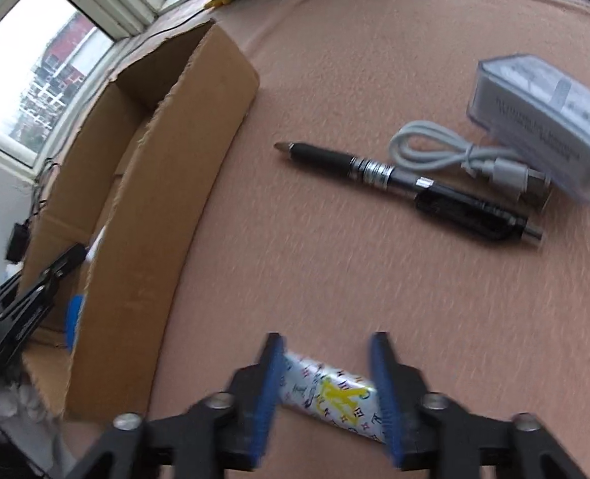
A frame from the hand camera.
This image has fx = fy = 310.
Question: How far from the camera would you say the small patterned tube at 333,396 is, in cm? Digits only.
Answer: 11.0

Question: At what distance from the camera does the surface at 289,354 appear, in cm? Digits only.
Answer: 13.3

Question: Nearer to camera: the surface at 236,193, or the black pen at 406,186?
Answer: black pen at 406,186

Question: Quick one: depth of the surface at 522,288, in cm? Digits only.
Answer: 10.1

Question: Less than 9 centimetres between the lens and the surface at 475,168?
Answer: No

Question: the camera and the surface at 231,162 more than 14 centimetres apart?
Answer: Yes

